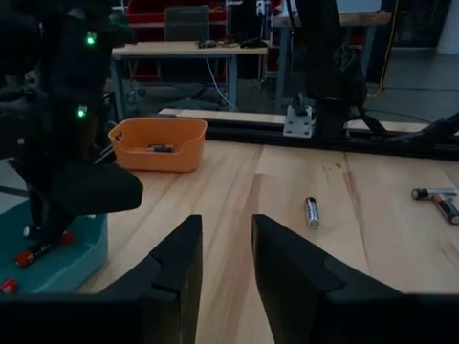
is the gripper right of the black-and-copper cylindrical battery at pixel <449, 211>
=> no
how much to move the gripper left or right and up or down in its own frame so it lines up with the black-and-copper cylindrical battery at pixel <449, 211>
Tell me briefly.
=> It's 29.2 cm to the right and 11.1 cm down.
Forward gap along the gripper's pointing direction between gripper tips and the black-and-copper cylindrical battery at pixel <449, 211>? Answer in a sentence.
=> Depth-wise, along the approach, the black-and-copper cylindrical battery at pixel <449, 211> lies in front of the fingers by 23.3 cm.
